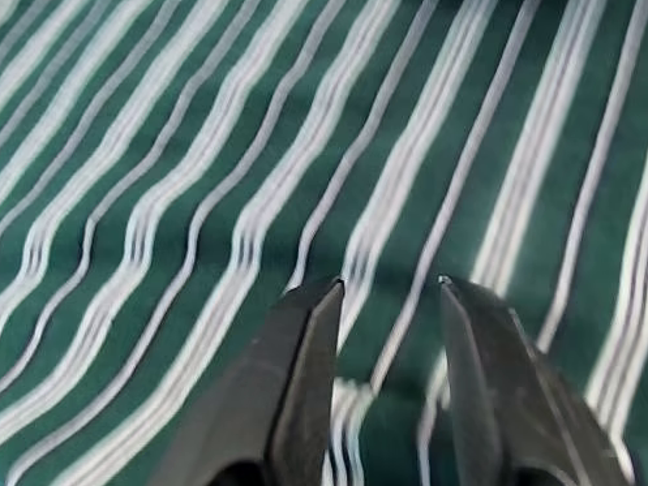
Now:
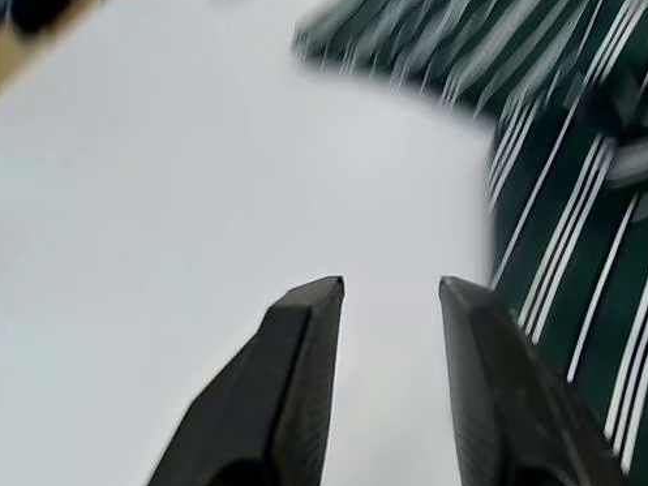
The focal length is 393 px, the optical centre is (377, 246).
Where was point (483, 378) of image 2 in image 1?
on the gripper
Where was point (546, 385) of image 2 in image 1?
on the gripper
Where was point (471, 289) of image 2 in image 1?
on the gripper
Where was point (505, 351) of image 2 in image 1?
on the gripper
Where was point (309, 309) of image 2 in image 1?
on the gripper
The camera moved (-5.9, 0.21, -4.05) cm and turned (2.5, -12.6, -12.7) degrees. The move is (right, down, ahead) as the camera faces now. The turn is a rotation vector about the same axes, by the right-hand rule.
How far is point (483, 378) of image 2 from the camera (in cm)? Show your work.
Match in image 1: it moves with the camera, so can't triangulate
Depth by eye ≈ 6.3 cm
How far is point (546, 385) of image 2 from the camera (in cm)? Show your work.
Match in image 1: it moves with the camera, so can't triangulate
Depth by eye ≈ 6.1 cm
